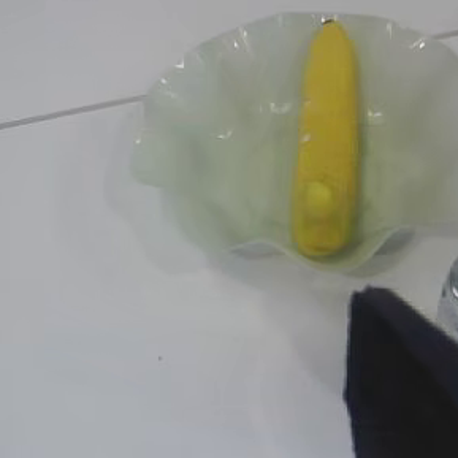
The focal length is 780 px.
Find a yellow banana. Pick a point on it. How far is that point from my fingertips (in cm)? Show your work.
Where the fingertips would meet: pixel (164, 371), depth ~ 12.0 cm
Yellow banana: pixel (328, 143), depth ~ 47.7 cm
Ahead = object depth - fingertip depth = 47.7 - 12.0 = 35.7 cm
Right of the fingertips ~ 10.9 cm
Down from the fingertips ~ -3.4 cm
Distance = sqrt(ahead**2 + right**2 + down**2) = sqrt(35.7**2 + 10.9**2 + (-3.4)**2) = 37.5 cm
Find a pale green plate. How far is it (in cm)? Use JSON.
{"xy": [195, 152], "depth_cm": 52.3}
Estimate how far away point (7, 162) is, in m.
0.580
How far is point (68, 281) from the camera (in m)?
0.494
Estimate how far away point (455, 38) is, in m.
0.582
